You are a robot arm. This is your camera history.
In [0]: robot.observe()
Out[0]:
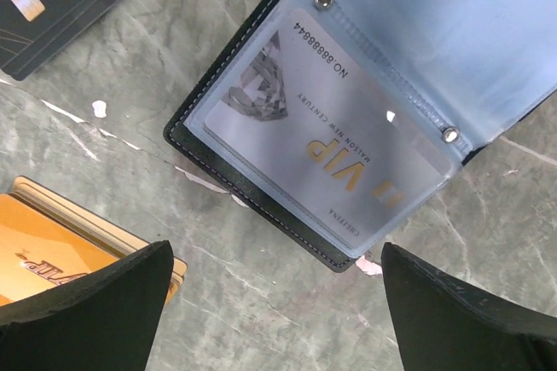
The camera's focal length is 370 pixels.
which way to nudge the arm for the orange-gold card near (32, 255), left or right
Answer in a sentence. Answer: Aligning the TCP with the orange-gold card near (32, 255) requires a shift to the left.
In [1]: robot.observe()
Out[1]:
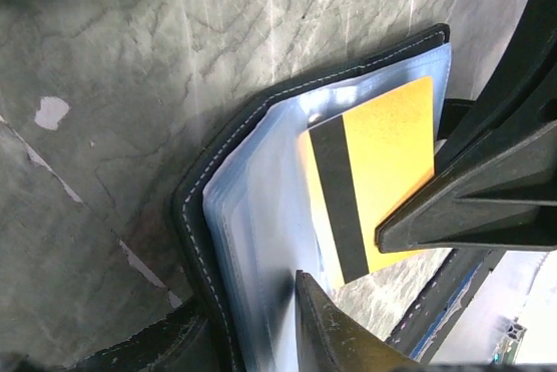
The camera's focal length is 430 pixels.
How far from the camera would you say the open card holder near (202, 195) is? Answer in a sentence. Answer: The camera depth at the open card holder near (202, 195) is 10.3 cm.
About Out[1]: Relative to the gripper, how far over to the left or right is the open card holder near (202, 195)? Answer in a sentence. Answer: In the left-right direction, the open card holder near (202, 195) is displaced from the claw by 1.2 cm left.
